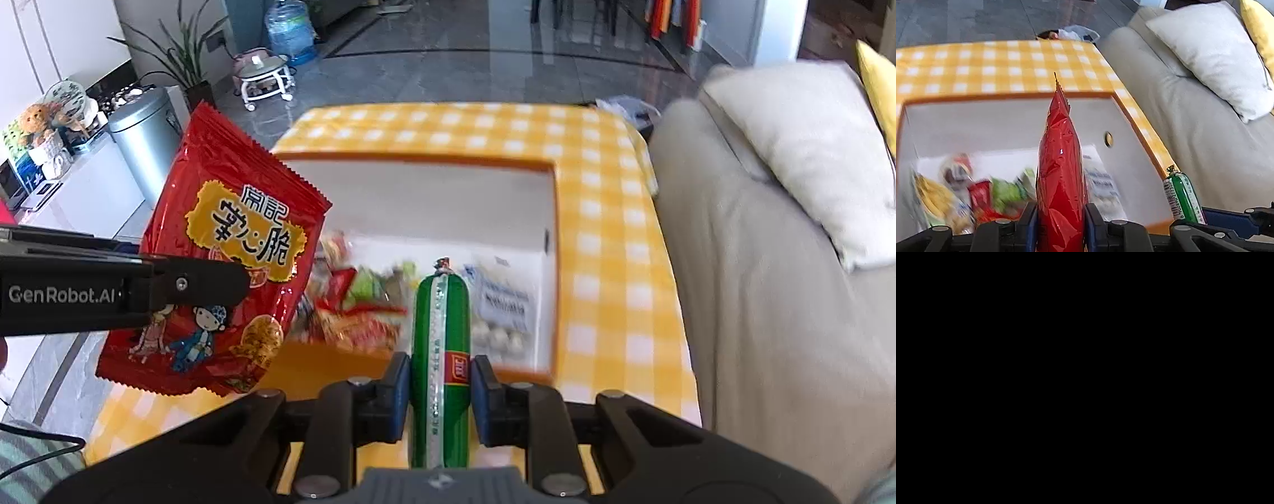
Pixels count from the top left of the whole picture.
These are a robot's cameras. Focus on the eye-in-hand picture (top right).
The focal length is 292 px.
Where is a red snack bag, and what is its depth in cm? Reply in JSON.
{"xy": [1061, 189], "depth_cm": 12.4}
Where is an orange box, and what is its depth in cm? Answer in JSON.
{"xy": [1141, 173], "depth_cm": 36.9}
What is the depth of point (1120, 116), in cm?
40.2
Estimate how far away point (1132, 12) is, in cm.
228.5
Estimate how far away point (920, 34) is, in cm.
143.2
